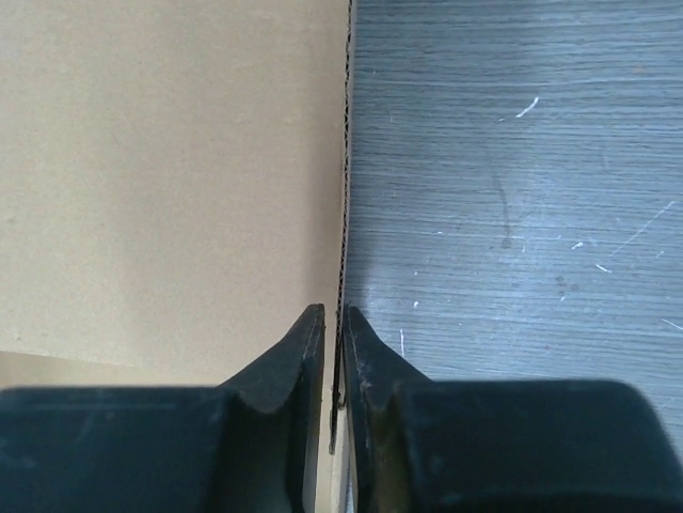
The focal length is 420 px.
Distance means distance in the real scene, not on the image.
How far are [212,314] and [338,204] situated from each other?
9.9cm

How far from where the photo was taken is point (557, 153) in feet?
0.658

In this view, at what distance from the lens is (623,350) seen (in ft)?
0.724

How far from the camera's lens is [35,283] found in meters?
0.257

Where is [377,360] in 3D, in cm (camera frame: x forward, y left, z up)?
(9.2, -0.9, -2.2)

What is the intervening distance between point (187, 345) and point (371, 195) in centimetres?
14.3

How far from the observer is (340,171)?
21.7 centimetres

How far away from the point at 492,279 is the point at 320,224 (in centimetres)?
9.6

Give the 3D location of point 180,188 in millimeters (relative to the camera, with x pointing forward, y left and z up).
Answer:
(229, 85, 40)

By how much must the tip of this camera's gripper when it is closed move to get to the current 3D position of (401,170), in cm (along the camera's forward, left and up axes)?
(6.5, -3.6, 6.4)

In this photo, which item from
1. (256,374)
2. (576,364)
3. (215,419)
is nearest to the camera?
(215,419)

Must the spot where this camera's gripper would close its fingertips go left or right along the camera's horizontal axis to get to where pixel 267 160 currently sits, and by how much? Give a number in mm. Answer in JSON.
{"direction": "left", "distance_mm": 34}

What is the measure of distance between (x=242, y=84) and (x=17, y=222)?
16.2 centimetres

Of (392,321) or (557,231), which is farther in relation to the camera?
(392,321)

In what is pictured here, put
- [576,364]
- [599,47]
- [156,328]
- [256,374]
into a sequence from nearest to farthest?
[256,374]
[599,47]
[576,364]
[156,328]

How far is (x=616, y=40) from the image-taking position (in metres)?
0.185

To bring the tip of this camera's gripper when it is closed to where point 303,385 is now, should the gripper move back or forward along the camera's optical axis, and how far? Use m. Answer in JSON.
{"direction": "back", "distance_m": 0.066}

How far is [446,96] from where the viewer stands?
7.94 inches

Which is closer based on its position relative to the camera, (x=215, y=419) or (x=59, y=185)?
(x=215, y=419)

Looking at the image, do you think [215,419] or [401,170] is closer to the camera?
[215,419]

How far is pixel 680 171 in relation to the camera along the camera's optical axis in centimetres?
19.4

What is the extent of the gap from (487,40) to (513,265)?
0.110 metres

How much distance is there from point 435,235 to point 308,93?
0.097 m

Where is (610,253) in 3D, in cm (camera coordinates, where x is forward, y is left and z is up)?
(20.9, -13.8, 0.4)

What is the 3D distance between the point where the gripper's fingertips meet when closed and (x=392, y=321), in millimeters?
95

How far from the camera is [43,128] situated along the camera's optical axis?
0.757 feet

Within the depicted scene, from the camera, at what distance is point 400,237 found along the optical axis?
224 mm
